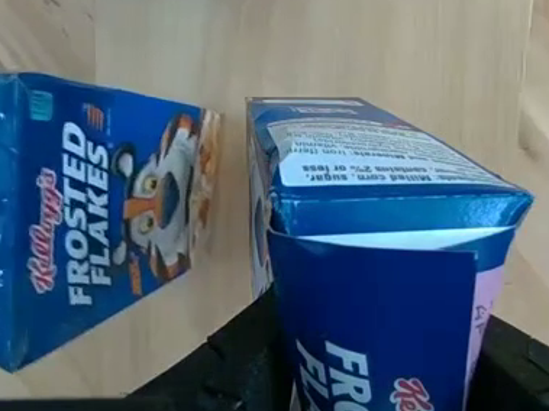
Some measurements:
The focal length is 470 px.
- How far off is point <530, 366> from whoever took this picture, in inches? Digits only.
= 2.4
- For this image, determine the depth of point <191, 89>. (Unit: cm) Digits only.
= 22.7
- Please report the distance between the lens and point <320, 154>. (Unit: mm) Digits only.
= 80
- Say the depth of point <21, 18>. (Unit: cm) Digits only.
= 30.0
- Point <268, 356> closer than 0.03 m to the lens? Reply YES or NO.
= NO
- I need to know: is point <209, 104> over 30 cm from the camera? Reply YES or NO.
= NO
